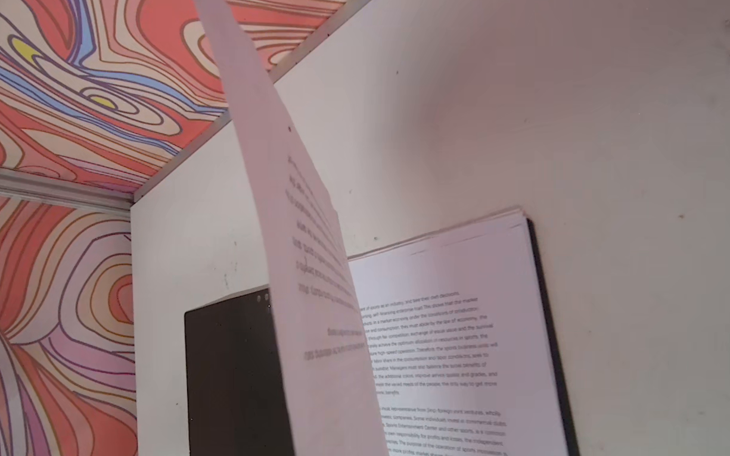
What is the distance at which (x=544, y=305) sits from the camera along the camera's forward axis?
290 millimetres

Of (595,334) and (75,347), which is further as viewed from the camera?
(75,347)

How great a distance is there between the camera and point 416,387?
33.5 cm

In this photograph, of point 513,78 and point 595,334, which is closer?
point 595,334

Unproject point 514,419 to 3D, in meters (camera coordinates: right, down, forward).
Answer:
(0.102, 0.127, 0.288)

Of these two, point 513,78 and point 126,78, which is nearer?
point 513,78

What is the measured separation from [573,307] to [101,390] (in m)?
0.757

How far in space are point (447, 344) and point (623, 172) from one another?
156mm

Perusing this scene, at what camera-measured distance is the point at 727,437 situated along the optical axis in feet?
0.755

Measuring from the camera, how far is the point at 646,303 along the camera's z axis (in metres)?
0.259

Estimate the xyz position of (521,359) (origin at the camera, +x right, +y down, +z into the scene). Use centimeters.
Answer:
(10.6, 8.8, 29.2)

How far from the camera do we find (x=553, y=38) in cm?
31.6

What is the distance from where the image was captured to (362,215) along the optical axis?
395 mm

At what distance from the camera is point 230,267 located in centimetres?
51.6

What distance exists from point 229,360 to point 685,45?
489mm

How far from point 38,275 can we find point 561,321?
0.788 m

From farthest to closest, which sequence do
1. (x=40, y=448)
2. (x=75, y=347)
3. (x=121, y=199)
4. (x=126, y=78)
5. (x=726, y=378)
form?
(x=121, y=199) > (x=75, y=347) > (x=40, y=448) > (x=126, y=78) > (x=726, y=378)

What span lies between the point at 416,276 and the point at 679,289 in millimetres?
165

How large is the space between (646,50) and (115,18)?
48.2cm

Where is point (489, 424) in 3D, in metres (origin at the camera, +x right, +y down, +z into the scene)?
(0.088, 0.135, 0.297)

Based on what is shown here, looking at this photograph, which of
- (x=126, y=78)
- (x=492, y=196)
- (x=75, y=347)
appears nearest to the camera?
(x=492, y=196)

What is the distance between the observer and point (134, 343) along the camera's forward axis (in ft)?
2.176

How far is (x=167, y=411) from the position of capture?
57.4 centimetres
